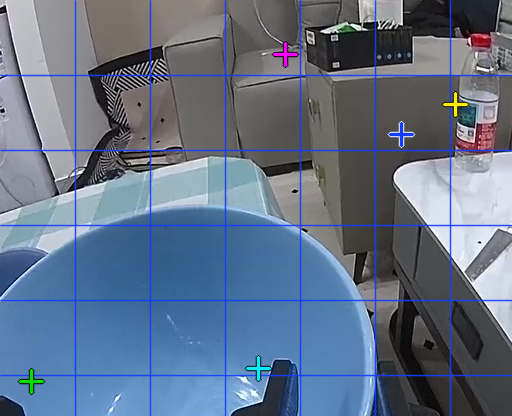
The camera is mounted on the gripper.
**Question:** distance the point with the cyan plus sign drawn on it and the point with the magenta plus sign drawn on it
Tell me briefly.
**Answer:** Roughly 1544 mm.

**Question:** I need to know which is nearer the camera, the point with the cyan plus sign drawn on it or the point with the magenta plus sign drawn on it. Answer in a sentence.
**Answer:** The point with the cyan plus sign drawn on it is nearer the lens.

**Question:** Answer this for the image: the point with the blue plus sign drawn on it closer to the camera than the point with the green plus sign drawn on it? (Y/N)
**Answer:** N

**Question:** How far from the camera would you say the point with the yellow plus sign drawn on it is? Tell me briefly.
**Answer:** 689 mm from the camera.

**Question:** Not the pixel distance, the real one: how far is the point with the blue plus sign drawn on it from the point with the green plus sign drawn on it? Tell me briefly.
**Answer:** Close to 701 mm.

